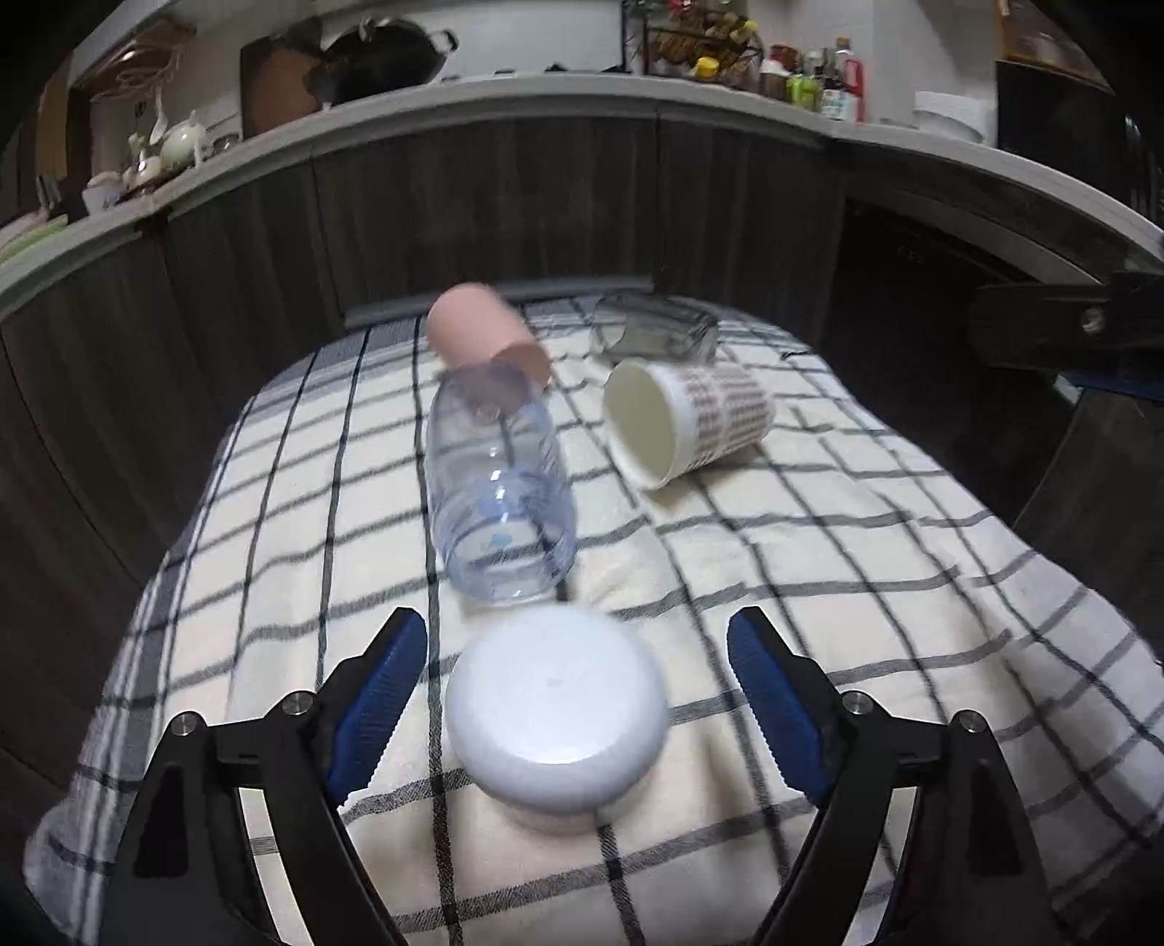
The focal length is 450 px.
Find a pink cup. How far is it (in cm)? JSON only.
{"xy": [483, 335], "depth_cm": 30.2}
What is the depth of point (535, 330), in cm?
43.8
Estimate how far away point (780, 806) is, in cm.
12.4
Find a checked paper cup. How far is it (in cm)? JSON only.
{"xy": [684, 421], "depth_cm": 21.8}
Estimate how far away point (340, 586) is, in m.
0.206
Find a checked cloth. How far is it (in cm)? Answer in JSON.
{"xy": [837, 596], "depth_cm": 19.5}
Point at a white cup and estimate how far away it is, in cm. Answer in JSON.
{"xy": [557, 709], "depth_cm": 10.1}
